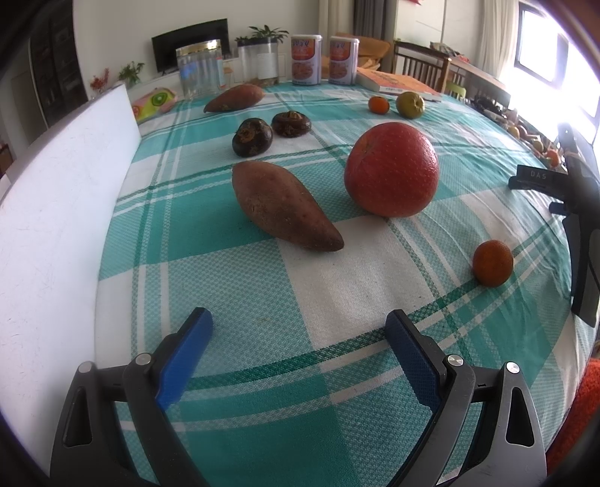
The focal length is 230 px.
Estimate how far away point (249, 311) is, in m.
0.117
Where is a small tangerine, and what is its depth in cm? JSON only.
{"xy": [492, 263], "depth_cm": 11.0}
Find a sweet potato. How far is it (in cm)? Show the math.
Location: (281, 206)
Edges: (263, 230), (307, 189)
Apparent size = sqrt((307 - 263)^2 + (230 - 189)^2) = 60 px
Physical size ≈ 3.6 cm
Depth = focal length * physical size / apparent size = 230 * 3.6 / 60 = 13.8 cm
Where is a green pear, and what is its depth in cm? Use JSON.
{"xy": [410, 105], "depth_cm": 28.0}
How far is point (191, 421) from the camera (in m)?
0.080
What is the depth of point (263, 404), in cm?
8.8
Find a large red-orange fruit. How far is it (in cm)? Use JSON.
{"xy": [392, 174], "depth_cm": 12.2}
